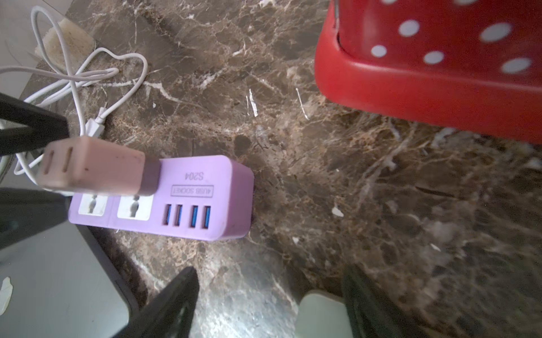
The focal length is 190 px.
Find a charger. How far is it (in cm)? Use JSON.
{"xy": [93, 169], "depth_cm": 9.8}
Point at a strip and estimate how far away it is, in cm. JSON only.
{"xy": [164, 199], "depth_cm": 12.8}
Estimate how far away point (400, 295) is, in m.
0.099
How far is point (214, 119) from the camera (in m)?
0.170
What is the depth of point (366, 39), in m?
0.082
